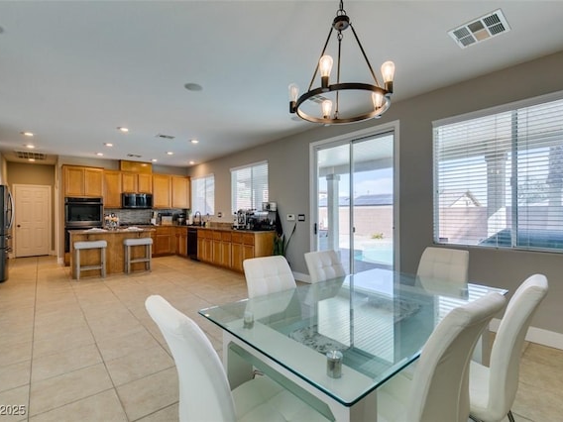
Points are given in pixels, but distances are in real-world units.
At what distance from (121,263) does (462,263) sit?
241 inches

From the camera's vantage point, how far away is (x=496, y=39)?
7.88 feet

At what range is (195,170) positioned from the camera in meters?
8.82

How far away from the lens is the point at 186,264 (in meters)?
6.92

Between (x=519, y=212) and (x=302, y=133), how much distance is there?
3440 mm

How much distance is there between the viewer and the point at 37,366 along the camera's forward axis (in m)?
2.40

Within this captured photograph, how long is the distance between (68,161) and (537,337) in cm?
955

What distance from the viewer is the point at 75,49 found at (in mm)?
2586

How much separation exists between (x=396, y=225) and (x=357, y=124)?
5.43 ft

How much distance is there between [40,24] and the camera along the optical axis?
2.25m

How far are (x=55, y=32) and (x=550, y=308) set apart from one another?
5.09 meters

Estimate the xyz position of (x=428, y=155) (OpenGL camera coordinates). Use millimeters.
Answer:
(1851, 702, -3499)

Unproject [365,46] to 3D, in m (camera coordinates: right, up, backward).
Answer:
(0.75, 1.47, -2.49)

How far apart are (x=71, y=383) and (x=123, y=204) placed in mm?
6456

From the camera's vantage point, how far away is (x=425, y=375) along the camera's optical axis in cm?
94

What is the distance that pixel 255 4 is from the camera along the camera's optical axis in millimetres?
2016

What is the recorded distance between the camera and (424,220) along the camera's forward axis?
354 cm

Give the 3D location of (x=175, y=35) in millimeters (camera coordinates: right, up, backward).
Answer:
(-887, 1482, -2388)

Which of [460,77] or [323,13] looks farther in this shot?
[460,77]

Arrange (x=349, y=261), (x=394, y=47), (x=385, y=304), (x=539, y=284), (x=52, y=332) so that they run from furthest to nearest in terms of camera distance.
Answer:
(x=349, y=261) > (x=52, y=332) > (x=394, y=47) > (x=385, y=304) > (x=539, y=284)

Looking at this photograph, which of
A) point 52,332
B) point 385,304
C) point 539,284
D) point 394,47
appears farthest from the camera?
point 52,332

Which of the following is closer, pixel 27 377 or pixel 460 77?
pixel 27 377

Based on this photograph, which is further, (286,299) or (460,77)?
(460,77)
